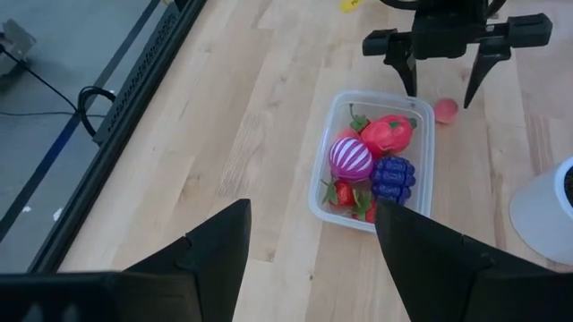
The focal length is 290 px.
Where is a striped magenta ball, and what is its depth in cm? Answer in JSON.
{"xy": [351, 158], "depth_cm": 32.2}
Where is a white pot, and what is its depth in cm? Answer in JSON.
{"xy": [546, 211], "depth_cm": 27.3}
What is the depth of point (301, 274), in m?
0.32
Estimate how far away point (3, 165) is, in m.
1.48
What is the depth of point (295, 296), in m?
0.31
